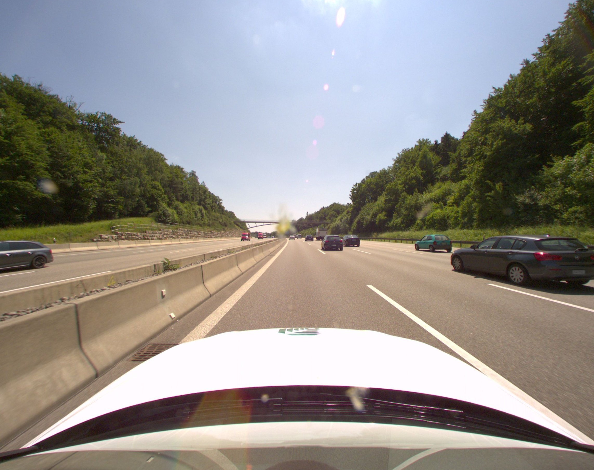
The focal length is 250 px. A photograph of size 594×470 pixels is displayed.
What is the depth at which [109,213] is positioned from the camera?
156 feet

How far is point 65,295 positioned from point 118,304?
154 cm

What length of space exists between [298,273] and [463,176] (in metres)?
62.5

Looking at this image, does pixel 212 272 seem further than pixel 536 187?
No

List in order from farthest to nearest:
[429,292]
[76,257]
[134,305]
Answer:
[76,257] → [429,292] → [134,305]

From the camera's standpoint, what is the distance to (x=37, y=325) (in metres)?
2.30

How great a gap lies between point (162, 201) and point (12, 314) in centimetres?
7489

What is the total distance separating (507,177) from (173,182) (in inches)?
3209

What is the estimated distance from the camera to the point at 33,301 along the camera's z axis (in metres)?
3.56

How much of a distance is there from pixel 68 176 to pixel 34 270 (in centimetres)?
3351

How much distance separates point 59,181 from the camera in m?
34.5

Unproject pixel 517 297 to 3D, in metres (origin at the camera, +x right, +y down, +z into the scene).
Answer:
(5.09, 1.41, 5.86)

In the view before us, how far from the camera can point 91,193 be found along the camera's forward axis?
39023 mm

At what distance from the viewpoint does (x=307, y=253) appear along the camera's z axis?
1976 centimetres

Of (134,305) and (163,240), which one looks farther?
(163,240)

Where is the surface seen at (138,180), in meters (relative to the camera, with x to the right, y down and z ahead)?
(-36.34, -12.28, 57.30)

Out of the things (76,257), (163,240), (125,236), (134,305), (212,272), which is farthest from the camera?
(163,240)

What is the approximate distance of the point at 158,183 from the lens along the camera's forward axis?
2801 inches

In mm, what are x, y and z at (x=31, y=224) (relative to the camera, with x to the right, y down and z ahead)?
(-35822, -1415, 33681)

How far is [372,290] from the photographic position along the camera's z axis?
6.71 meters

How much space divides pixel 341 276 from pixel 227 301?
4.58m

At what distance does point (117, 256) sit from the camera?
66.8ft

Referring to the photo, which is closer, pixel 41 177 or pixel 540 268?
pixel 540 268
